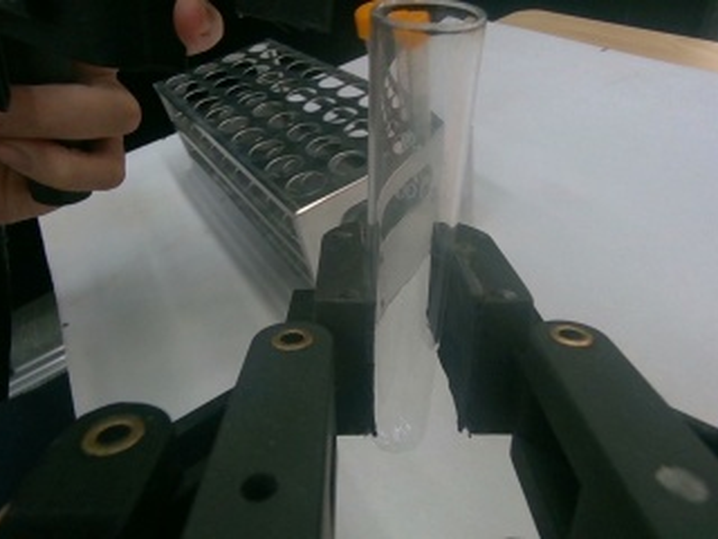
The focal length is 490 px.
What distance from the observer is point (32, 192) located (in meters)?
0.210

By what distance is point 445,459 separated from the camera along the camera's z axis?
19.6 centimetres

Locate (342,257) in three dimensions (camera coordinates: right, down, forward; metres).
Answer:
(-0.003, -0.002, 0.089)

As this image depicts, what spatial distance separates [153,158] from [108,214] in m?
0.081

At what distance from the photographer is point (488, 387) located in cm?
8.1

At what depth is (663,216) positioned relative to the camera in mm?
270

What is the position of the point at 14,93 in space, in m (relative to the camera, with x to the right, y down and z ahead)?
(-0.125, -0.064, 0.177)

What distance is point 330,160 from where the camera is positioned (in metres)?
0.236

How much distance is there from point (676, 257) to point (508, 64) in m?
0.278

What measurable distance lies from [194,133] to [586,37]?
430 mm

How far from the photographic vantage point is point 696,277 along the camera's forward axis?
0.775ft

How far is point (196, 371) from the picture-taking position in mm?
255

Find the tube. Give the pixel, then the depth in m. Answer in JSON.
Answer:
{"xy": [420, 169], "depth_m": 0.069}

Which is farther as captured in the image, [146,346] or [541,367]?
[146,346]

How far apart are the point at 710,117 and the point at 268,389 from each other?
0.389 meters

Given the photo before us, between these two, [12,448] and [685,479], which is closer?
[685,479]

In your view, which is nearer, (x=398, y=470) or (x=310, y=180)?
(x=398, y=470)

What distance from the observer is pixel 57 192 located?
0.208 meters
